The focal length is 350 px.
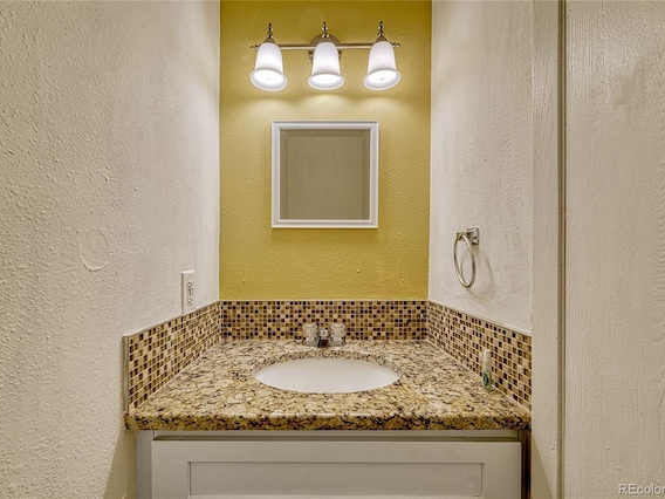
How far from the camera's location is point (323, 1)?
144cm

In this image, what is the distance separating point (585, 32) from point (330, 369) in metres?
1.07

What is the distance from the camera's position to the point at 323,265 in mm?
1415

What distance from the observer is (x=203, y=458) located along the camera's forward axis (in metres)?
0.74

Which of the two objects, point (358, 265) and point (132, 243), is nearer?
point (132, 243)

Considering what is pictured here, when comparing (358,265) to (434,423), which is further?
(358,265)

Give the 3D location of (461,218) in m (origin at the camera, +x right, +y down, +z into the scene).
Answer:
(0.41, -0.10, 1.14)

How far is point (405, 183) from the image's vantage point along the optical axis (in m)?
1.43

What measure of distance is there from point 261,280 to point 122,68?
87 centimetres

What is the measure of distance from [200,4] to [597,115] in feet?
4.05

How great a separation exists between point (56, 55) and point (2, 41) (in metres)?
0.10

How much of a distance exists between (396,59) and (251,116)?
64 centimetres

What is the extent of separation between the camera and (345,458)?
0.75m

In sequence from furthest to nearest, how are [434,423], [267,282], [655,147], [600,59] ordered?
[267,282], [434,423], [600,59], [655,147]

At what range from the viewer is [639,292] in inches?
20.0

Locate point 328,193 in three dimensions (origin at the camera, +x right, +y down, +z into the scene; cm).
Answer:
(-2, -22, 141)

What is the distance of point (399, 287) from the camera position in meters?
1.43

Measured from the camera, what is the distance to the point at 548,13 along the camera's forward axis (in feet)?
2.30

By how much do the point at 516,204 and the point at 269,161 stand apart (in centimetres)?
93

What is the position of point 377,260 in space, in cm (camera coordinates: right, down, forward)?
(18, 4, 142)

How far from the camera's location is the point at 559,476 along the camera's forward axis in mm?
659

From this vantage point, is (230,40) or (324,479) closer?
(324,479)

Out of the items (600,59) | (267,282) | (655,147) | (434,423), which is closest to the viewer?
(655,147)
